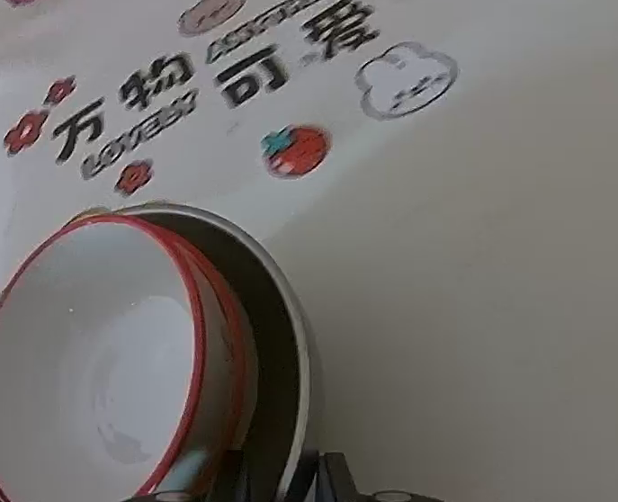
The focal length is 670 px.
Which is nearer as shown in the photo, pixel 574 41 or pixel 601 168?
pixel 601 168

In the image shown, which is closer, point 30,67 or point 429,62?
point 429,62

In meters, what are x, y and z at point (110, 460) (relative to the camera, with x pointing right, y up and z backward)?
(-0.049, -0.051, -0.152)

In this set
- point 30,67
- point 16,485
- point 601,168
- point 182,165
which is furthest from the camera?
point 30,67

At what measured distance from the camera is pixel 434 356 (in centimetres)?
20.3

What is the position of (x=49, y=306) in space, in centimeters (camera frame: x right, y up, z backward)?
(-7.2, -1.5, -17.4)

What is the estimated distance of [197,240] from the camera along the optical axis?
0.173 m

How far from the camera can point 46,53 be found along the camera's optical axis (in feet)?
1.284

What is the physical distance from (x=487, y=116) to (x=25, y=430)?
19.2cm

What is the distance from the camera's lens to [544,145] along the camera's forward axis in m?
0.227

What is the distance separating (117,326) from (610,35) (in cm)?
21.6

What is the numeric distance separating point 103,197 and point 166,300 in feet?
0.485

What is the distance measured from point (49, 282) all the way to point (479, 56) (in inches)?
7.38

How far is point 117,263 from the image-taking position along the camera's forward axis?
170 mm

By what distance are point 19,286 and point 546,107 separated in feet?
0.627

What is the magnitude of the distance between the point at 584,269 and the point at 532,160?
0.047m

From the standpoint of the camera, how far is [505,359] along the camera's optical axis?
0.637ft

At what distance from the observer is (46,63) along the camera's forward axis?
38.3 cm

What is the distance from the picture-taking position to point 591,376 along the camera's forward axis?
18.1 centimetres

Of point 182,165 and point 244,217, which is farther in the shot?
point 182,165

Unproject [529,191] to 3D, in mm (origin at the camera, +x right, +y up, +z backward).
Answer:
(76, 21, -220)

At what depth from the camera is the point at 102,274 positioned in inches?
6.77

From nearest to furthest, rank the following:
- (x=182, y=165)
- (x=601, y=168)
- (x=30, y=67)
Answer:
(x=601, y=168), (x=182, y=165), (x=30, y=67)
